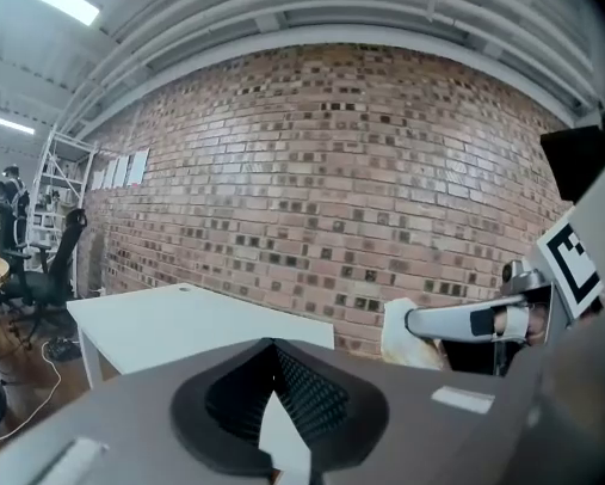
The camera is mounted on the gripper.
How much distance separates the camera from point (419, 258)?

The range from the camera to point (419, 258) is 712 mm.

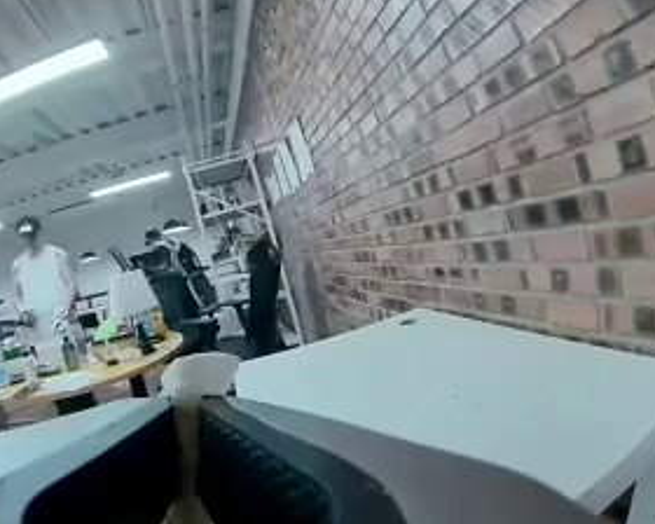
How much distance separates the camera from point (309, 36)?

The range from the camera to point (309, 36) is 1261 mm.

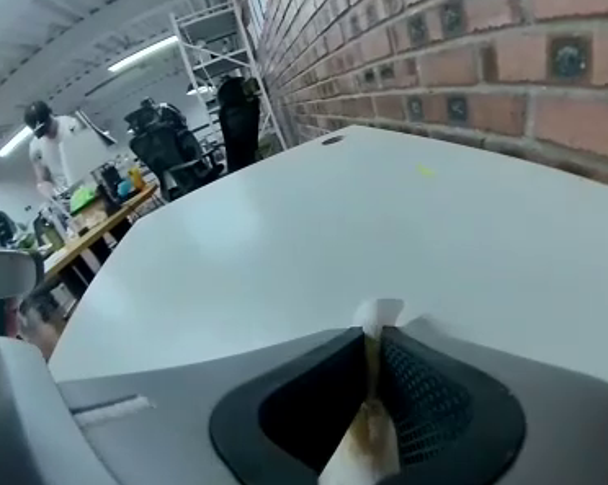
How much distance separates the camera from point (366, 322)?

The range from the camera to point (366, 322) is 112 mm.

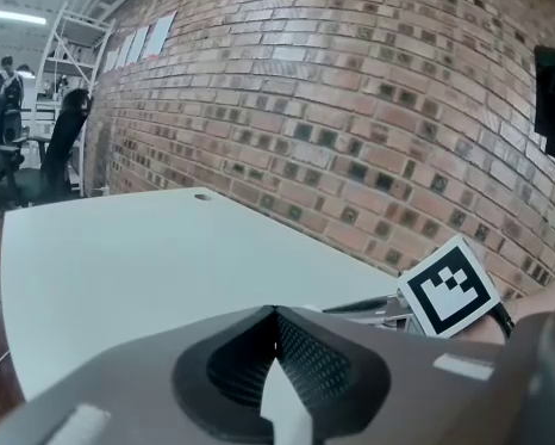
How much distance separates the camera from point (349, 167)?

The range from the camera to point (349, 167) is 470 mm.

